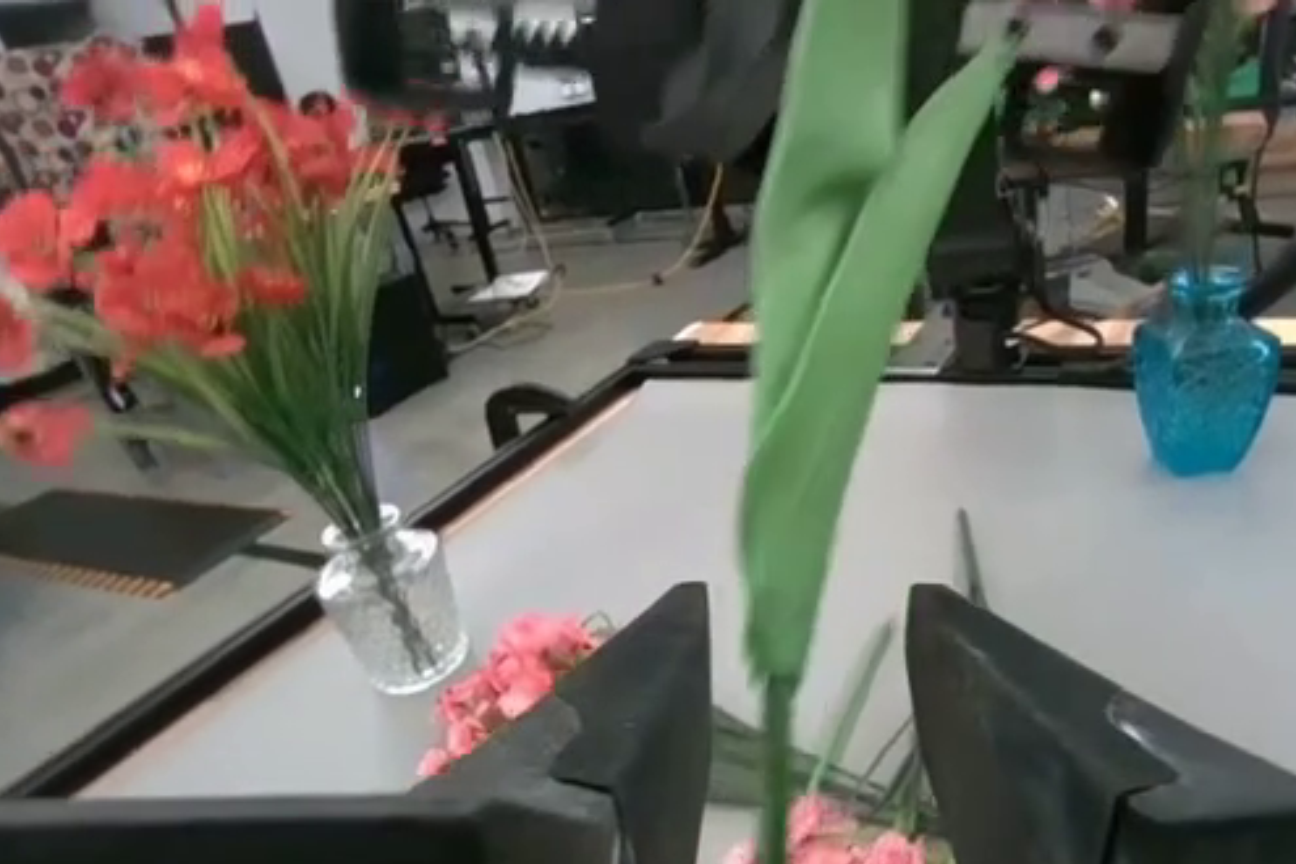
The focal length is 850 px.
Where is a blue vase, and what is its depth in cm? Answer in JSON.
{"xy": [1203, 354], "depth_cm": 51.9}
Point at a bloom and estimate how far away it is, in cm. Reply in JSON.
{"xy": [37, 430], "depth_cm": 31.2}
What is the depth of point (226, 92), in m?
0.344
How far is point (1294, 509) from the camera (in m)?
0.502
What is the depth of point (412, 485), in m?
2.963
